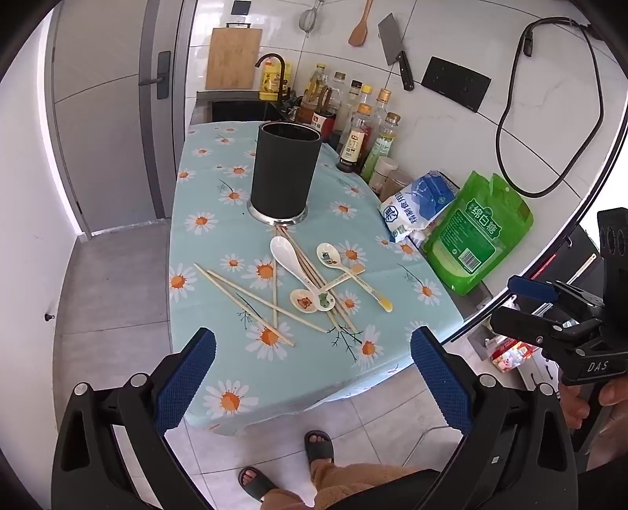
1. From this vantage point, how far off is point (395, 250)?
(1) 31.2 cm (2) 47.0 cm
2
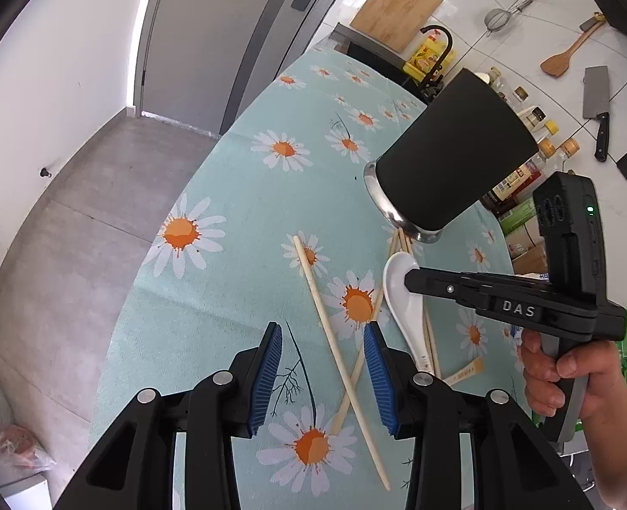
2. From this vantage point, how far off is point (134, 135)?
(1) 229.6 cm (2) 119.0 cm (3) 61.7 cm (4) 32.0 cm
2
